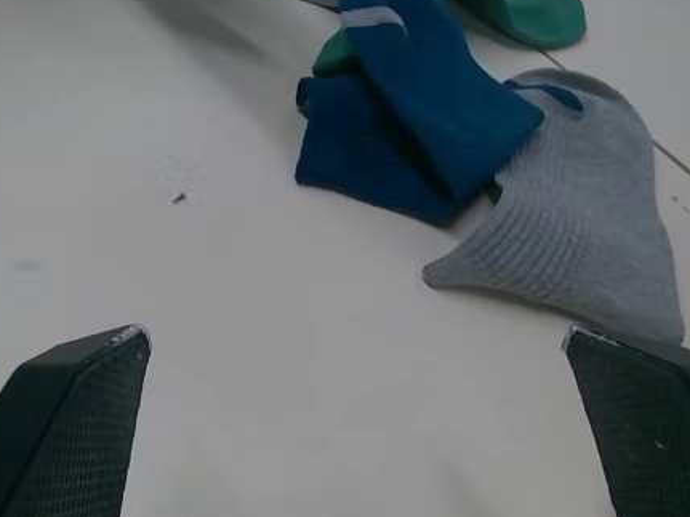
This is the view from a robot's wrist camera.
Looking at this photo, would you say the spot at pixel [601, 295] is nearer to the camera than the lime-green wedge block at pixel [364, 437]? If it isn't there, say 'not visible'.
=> not visible
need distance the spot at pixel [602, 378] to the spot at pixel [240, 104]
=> approx. 218 mm
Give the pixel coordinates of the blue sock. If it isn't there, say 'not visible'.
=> [405, 92]
